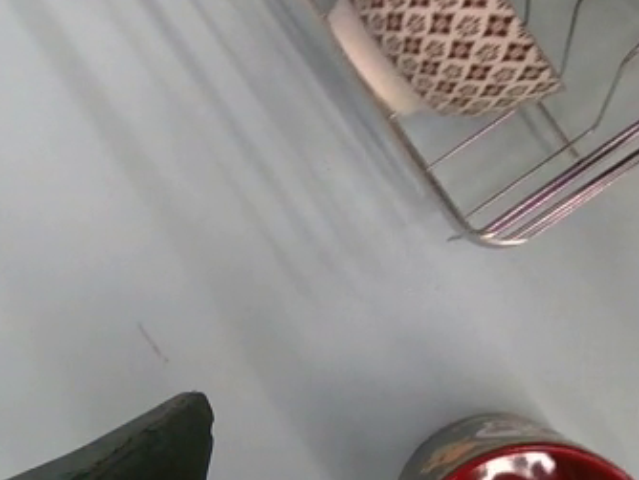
The surface at (140, 12) appears at a camera distance of 39 cm.
The surface at (328, 184) sits 37 cm from the camera.
The camera is separated from the surface at (481, 69) by 27 cm.
The surface at (467, 272) and the surface at (366, 459) sit about 10 cm from each other.
Seen from the camera, the surface at (467, 272) lies at a depth of 36 cm.
The camera is separated from the surface at (110, 165) by 38 cm.
The direct distance between the surface at (140, 12) and the surface at (328, 184) works out to 12 cm.
The photo places the surface at (366, 459) at a depth of 35 cm.
